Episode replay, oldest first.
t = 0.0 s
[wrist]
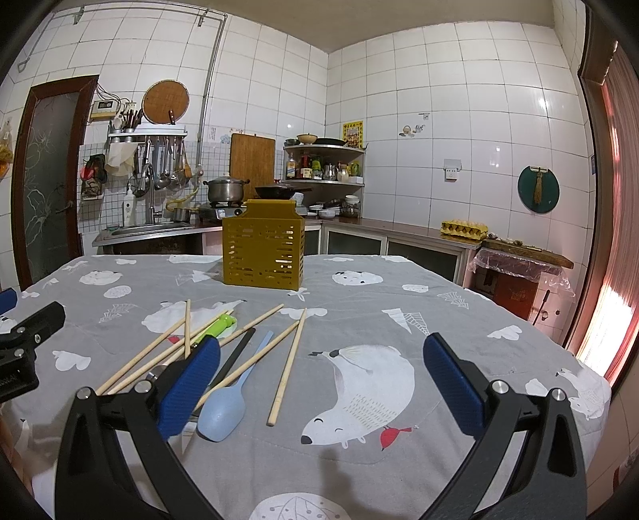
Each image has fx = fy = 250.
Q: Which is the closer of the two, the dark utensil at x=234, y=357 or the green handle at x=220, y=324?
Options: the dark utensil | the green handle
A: the dark utensil
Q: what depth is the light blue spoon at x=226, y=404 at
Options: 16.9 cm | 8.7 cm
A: 16.9 cm
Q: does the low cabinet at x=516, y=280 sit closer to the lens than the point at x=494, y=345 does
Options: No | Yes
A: No
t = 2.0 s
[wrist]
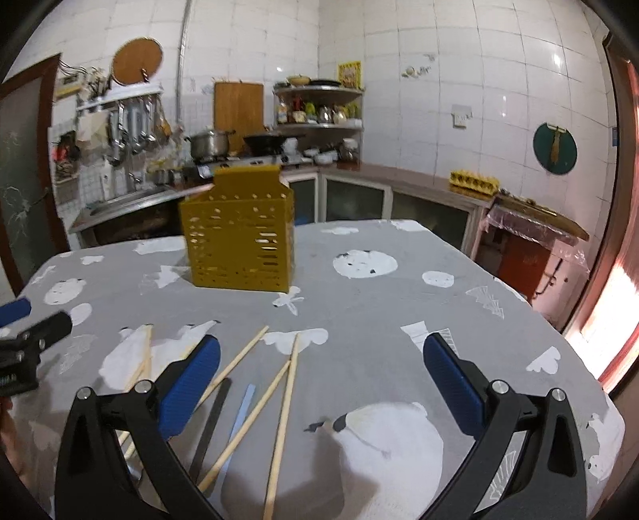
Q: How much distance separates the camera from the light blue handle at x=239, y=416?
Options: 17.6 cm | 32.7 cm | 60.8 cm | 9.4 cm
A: 17.6 cm
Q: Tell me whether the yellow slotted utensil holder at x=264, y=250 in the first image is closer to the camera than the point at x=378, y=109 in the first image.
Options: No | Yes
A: Yes
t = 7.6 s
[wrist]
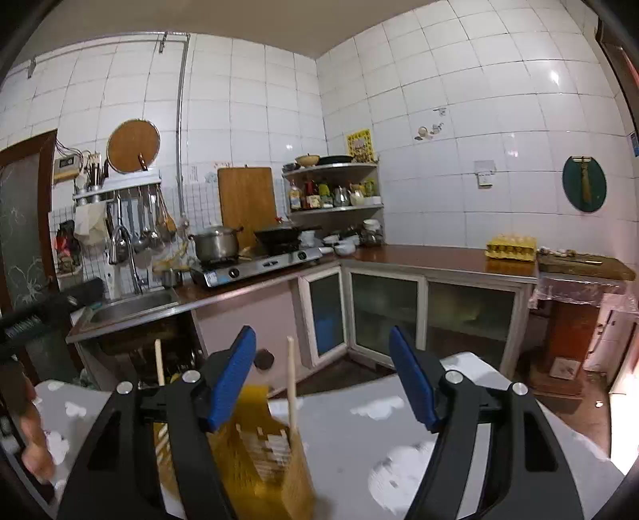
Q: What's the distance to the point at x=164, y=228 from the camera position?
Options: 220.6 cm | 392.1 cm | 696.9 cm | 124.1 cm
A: 124.1 cm
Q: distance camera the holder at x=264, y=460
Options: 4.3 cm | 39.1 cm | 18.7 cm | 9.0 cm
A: 18.7 cm
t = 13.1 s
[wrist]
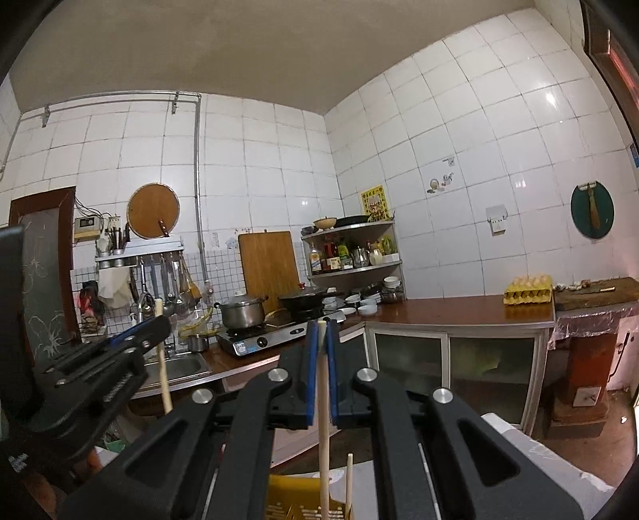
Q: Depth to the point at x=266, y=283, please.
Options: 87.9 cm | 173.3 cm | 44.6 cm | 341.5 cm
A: 173.3 cm
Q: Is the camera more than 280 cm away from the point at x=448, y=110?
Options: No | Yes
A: No
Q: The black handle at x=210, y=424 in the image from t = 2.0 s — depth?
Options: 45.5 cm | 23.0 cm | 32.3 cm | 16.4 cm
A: 16.4 cm
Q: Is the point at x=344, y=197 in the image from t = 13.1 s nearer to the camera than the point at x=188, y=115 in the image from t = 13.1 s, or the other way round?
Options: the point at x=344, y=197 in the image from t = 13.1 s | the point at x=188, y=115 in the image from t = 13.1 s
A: the point at x=188, y=115 in the image from t = 13.1 s
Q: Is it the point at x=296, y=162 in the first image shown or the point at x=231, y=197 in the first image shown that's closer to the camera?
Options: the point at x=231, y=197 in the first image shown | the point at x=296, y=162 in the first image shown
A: the point at x=231, y=197 in the first image shown
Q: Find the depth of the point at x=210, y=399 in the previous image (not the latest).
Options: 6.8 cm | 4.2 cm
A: 6.8 cm
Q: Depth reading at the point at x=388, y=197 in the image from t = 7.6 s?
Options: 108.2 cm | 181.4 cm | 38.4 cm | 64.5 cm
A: 181.4 cm
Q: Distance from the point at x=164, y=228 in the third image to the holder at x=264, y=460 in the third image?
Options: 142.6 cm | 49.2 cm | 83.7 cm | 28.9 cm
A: 142.6 cm
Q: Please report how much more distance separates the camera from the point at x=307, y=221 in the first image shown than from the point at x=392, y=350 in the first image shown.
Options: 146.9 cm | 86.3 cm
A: 146.9 cm
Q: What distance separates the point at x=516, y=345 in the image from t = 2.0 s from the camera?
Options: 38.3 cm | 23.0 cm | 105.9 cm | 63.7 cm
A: 23.0 cm
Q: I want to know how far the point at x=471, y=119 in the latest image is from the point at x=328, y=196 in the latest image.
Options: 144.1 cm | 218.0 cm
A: 144.1 cm
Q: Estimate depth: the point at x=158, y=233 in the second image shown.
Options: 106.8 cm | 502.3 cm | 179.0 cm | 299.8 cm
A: 106.8 cm
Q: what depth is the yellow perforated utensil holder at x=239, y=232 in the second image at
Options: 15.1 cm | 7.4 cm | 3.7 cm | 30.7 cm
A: 30.7 cm
